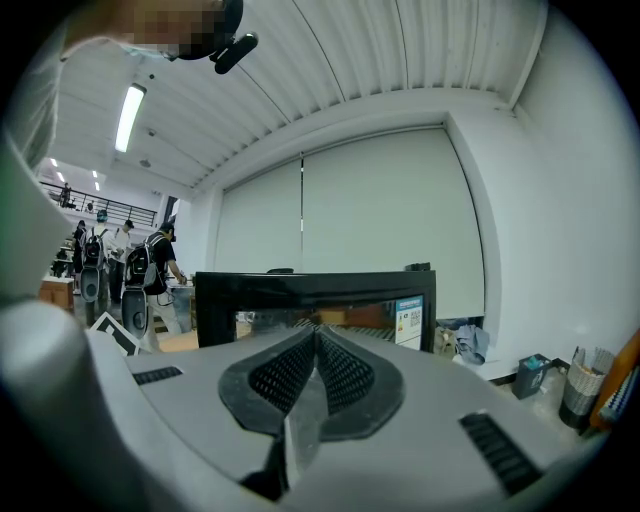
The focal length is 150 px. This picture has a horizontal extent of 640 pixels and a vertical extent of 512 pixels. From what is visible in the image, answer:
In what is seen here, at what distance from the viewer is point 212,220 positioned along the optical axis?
7.616 ft

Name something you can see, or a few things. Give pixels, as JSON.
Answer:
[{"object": "fridge", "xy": [314, 291]}]

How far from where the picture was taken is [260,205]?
2.001 metres

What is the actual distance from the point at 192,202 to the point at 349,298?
4.174m

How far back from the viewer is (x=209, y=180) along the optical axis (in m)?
2.378

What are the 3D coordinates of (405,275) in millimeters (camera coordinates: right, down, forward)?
(125, 35, 208)

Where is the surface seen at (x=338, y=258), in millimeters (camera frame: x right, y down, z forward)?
(163, 59, 1460)

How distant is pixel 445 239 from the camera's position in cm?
107.9

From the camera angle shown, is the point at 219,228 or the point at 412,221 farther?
the point at 219,228

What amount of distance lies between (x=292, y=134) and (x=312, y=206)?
101.4 centimetres

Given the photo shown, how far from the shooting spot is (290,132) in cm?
161.2

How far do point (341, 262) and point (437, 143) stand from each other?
1.630m

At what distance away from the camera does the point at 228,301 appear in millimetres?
158

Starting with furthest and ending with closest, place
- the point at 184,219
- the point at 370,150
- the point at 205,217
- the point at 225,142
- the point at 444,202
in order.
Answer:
1. the point at 184,219
2. the point at 205,217
3. the point at 225,142
4. the point at 370,150
5. the point at 444,202

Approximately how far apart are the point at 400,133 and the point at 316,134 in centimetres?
95.9

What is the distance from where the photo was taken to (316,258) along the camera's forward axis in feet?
5.110

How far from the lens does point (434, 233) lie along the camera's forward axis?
1.124 metres

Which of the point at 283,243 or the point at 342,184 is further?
the point at 283,243
